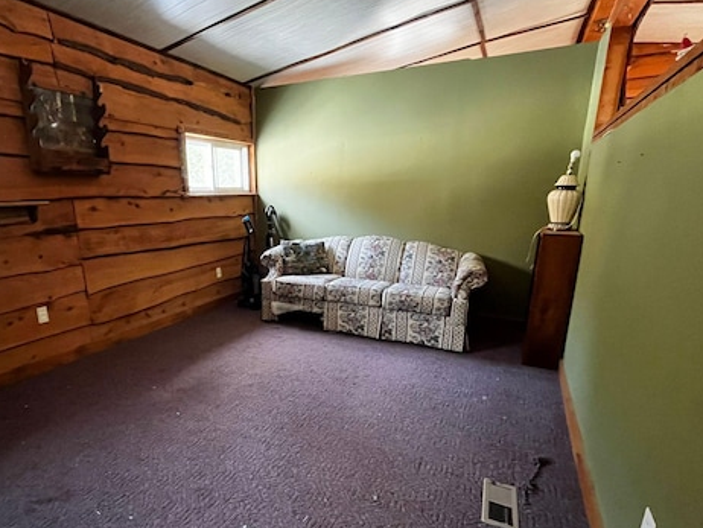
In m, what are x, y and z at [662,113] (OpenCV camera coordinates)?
(0.99, -0.48, 1.49)

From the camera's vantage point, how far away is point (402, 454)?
1873 millimetres

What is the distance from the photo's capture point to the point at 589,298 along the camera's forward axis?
7.30 ft

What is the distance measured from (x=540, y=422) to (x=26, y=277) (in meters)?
3.24

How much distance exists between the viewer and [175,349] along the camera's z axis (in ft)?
9.78

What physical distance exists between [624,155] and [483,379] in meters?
1.49

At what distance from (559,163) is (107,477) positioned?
4.02 metres

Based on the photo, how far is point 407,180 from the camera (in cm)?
417

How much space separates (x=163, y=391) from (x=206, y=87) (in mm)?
2980

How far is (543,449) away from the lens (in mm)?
1989

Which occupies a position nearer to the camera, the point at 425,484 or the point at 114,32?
the point at 425,484

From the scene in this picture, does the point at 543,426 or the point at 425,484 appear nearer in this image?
the point at 425,484

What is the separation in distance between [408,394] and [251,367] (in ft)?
3.58

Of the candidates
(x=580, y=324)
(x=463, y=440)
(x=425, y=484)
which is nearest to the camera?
(x=425, y=484)

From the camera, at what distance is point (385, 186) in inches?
167

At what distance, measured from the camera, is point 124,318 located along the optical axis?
3.07m

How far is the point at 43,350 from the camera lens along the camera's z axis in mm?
2460

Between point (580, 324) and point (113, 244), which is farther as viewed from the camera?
point (113, 244)

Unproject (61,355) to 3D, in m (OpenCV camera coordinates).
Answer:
(-2.12, 0.67, 2.58)

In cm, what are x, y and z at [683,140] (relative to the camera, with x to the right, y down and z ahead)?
(90, -33, 126)

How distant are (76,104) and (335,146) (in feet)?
8.08

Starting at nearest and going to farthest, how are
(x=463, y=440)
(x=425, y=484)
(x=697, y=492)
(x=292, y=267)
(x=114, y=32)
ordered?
(x=697, y=492) < (x=425, y=484) < (x=463, y=440) < (x=114, y=32) < (x=292, y=267)

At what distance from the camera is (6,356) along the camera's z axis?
225 cm
